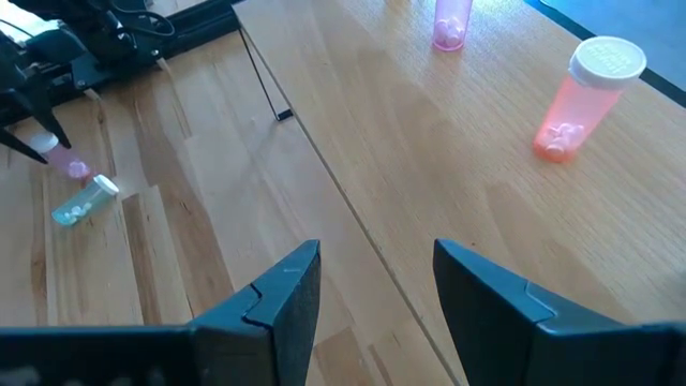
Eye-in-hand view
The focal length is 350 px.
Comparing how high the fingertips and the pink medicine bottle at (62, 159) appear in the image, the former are lower.
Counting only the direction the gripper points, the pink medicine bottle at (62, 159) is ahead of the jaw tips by 286mm.
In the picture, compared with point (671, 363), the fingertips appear higher.
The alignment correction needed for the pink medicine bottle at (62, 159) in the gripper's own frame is 342mm left and 47mm down.
